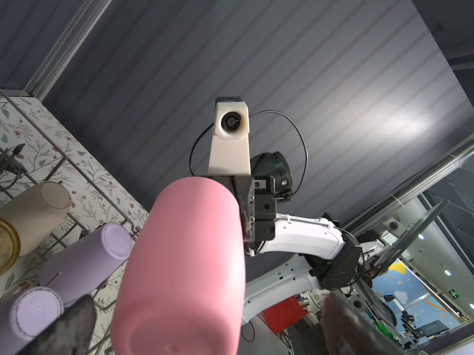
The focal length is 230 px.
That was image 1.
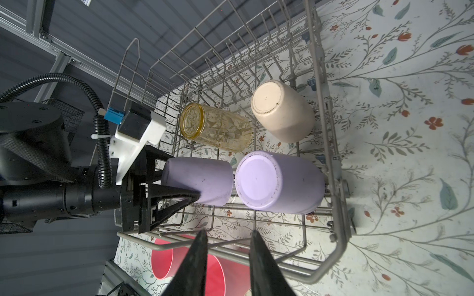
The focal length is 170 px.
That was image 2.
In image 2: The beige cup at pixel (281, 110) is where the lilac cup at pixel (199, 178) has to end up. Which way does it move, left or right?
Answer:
right
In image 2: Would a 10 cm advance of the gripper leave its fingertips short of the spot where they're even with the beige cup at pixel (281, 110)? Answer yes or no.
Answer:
yes
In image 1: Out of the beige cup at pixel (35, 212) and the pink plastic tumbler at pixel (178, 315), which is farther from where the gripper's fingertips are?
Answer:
beige cup
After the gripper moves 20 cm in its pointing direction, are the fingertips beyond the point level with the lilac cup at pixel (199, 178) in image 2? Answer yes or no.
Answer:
yes
